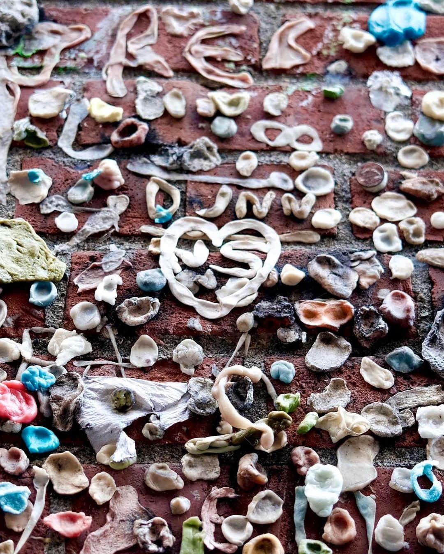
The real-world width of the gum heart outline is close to 72 millimetres.
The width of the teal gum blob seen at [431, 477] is 14 millimetres.
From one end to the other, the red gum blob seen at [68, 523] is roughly 25 millimetres.
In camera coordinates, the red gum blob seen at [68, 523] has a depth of 548 millimetres.
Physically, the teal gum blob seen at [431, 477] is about 23 millimetres in length.
